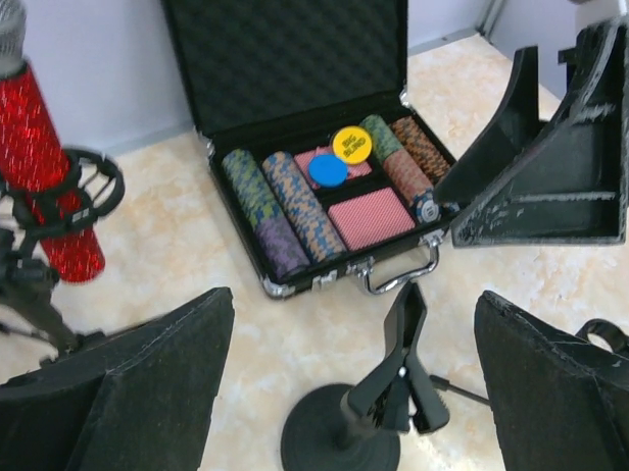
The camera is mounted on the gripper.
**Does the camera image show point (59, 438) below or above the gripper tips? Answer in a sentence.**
In the camera image, point (59, 438) is below the gripper tips.

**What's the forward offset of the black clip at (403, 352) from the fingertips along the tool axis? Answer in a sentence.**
The forward distance from the fingertips along the gripper's pointing direction to the black clip at (403, 352) is 0.023 m.

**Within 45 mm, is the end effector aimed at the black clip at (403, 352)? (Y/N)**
N

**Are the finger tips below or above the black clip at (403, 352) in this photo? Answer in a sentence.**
The finger tips appear above the black clip at (403, 352) in the photo.

